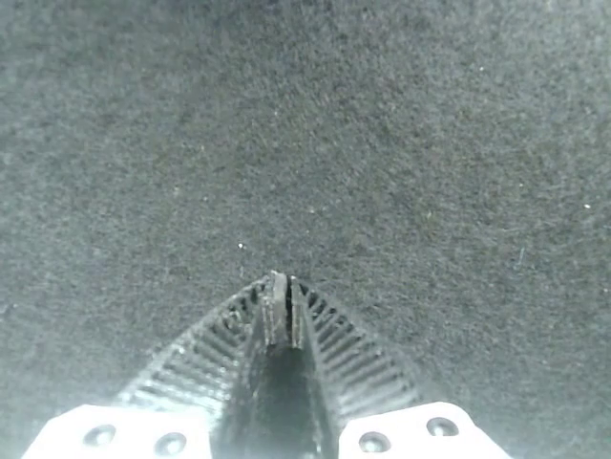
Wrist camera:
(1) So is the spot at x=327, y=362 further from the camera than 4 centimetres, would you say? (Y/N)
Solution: Y
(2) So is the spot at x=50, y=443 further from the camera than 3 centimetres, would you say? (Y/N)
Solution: Y
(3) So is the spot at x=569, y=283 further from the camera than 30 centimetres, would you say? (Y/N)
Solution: N
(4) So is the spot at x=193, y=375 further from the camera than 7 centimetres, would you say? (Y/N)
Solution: Y
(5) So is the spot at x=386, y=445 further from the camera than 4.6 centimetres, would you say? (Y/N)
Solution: Y
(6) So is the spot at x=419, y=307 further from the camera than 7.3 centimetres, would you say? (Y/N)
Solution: Y
